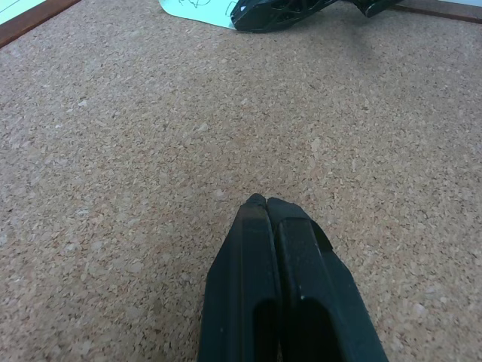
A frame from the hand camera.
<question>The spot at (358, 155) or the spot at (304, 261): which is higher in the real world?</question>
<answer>The spot at (304, 261).</answer>
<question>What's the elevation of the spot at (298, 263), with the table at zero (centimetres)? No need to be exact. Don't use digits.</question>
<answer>Three centimetres.</answer>
